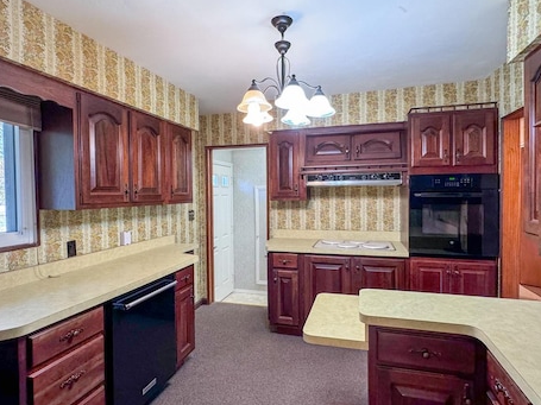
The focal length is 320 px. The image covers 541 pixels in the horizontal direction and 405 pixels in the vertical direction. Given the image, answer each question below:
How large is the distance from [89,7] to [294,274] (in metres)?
2.61

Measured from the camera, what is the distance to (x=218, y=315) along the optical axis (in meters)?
3.83

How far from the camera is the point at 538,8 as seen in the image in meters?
1.38

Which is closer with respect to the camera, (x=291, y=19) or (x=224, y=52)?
(x=291, y=19)

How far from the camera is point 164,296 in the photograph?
89.4 inches

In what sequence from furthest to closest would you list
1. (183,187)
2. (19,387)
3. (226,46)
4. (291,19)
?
(183,187) > (226,46) > (291,19) > (19,387)

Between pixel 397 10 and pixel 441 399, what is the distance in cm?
199

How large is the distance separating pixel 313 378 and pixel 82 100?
8.53 ft

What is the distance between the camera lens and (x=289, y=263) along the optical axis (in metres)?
3.21

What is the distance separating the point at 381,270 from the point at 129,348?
2.13 m

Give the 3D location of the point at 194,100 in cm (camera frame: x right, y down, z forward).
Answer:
(-81, -109, 341)

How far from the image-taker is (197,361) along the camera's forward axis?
277 cm

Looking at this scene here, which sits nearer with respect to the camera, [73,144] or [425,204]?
[73,144]

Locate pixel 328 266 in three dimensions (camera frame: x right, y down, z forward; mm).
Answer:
(569, 619, 3079)

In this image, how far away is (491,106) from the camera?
2805mm

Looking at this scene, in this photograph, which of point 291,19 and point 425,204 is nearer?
point 291,19

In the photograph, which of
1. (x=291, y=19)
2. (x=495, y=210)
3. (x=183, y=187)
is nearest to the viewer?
(x=291, y=19)

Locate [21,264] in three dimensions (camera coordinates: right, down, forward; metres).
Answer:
(-1.52, 0.38, 2.00)

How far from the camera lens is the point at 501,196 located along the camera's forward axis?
2668 millimetres

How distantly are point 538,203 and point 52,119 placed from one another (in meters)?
2.67

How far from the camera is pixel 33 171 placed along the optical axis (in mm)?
2066

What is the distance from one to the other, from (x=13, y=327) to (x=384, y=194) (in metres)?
3.17

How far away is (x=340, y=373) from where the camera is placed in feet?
8.42
